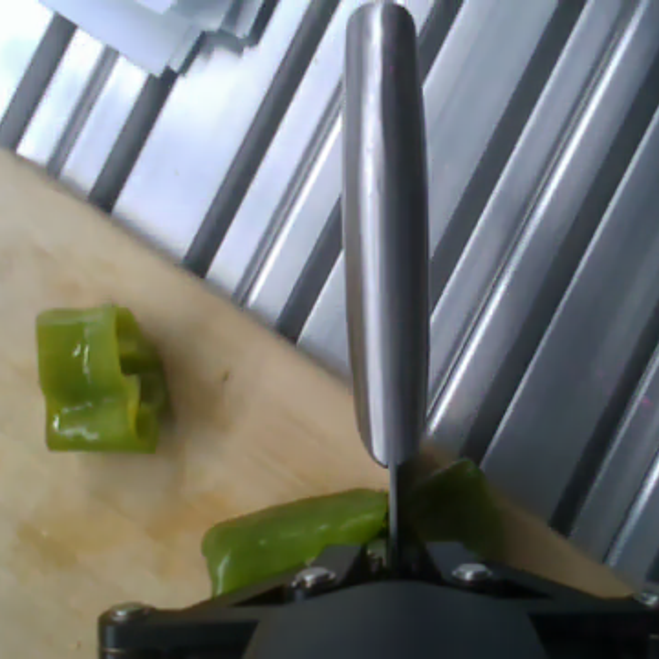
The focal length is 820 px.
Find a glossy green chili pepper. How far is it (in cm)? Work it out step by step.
Location: (101, 376)
Endpoints: (95, 307), (109, 451)
Span in pixels = sqrt((109 - 95)^2 + (451 - 307)^2) = 145 px
Physical span ≈ 4.5 cm
Distance from the camera = focal length * physical span / span in pixels = 820 * 4.5 / 145 = 25.4 cm
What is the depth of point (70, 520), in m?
0.276
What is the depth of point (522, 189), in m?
0.298
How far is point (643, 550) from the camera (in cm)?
29.6
